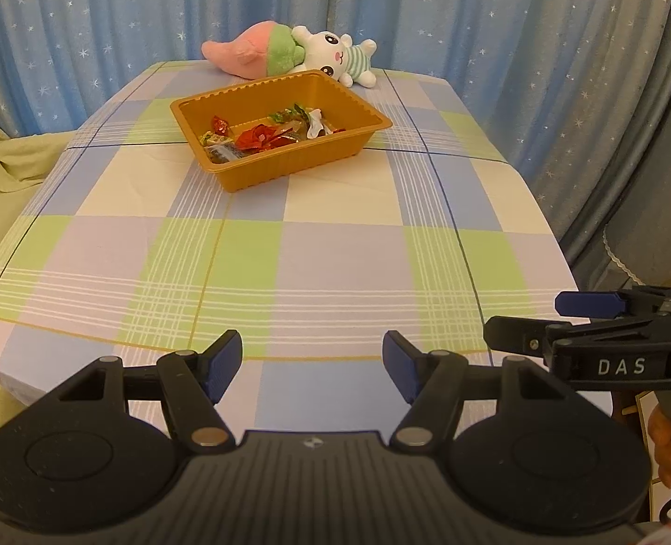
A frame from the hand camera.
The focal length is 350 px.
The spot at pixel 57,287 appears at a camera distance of thirty-one centimetres.
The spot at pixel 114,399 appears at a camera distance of seven centimetres.
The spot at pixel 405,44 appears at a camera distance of seventy-eight centimetres.
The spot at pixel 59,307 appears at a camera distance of twenty-nine centimetres.
